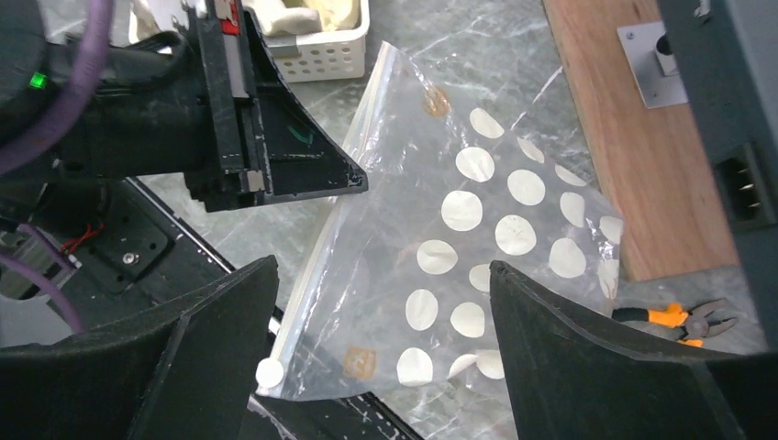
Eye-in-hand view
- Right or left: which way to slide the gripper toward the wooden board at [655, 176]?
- It's right for the wooden board at [655, 176].
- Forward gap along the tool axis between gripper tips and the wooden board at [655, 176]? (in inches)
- 8in.
